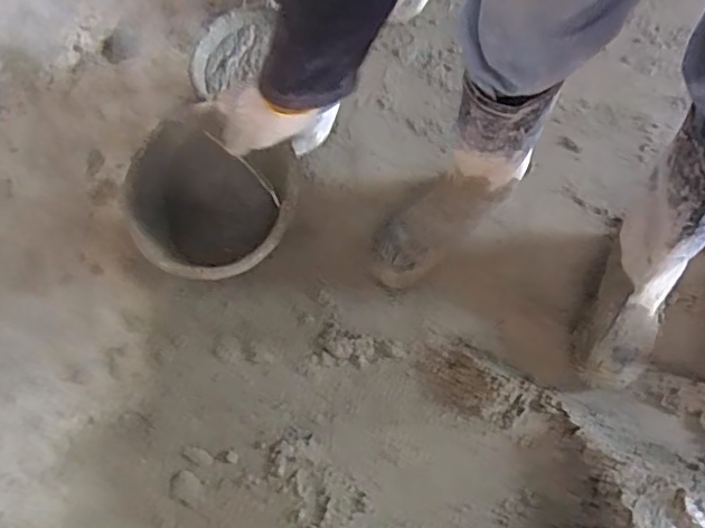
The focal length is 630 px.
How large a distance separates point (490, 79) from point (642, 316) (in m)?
0.437

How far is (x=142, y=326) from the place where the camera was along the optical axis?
0.981 m

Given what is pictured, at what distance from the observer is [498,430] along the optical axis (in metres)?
0.902

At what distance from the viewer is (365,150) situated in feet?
3.553

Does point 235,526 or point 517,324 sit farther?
point 517,324

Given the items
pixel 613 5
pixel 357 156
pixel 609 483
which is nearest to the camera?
pixel 613 5

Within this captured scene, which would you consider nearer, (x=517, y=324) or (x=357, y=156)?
(x=517, y=324)

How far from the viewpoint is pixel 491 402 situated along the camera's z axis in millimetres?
896

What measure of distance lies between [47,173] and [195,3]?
17.38 inches

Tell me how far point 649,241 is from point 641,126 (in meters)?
0.380

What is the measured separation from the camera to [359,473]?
879 millimetres

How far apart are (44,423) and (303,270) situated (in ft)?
1.442

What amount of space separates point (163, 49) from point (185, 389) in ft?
2.144

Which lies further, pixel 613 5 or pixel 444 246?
pixel 444 246

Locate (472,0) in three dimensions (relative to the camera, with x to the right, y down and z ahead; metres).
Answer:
(0.127, -0.278, 0.664)

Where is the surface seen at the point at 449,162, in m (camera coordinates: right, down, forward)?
(0.168, -0.176, 1.094)

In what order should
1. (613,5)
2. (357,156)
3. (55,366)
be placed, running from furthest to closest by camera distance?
(357,156) → (55,366) → (613,5)

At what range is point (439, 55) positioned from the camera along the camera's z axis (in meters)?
1.160

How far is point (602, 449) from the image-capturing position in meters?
0.876

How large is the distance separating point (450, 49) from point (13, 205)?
32.27 inches

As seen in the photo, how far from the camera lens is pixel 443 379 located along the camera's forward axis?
0.925 metres

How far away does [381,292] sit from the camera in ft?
3.261

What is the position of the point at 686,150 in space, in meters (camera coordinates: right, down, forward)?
(0.381, -0.130, 0.717)
